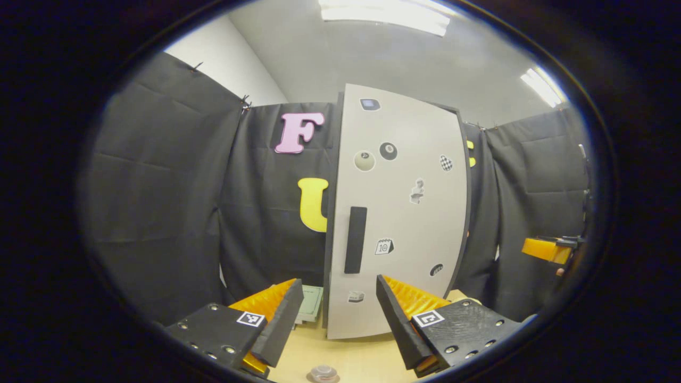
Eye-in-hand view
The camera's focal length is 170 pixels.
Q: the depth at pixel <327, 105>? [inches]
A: 41.3 inches.
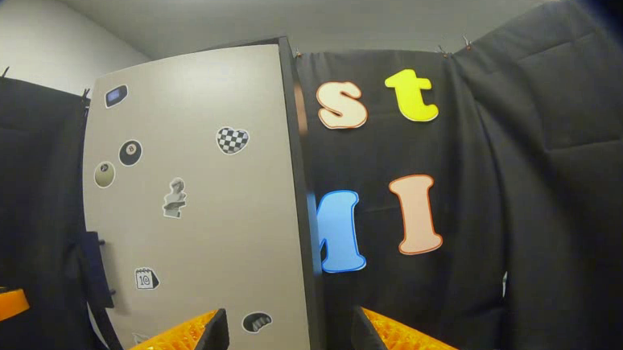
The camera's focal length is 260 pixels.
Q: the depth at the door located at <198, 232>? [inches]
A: 13.9 inches.
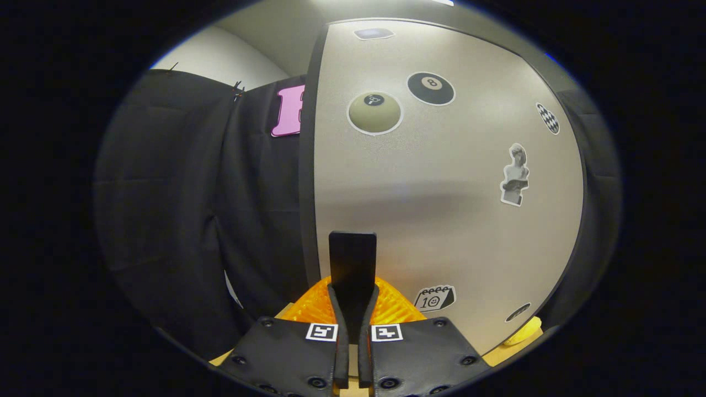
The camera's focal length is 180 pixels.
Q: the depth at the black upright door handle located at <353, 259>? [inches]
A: 4.3 inches.
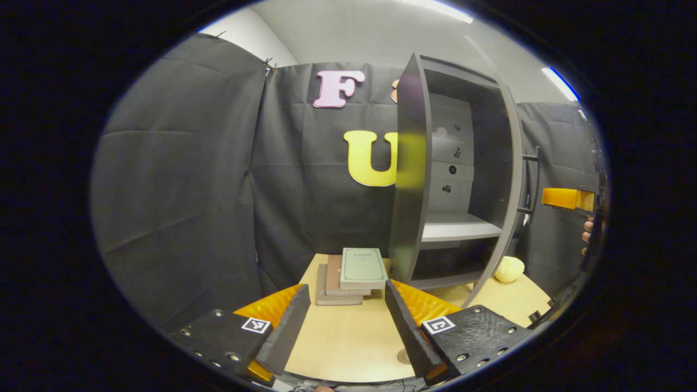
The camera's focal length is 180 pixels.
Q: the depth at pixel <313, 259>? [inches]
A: 35.3 inches.
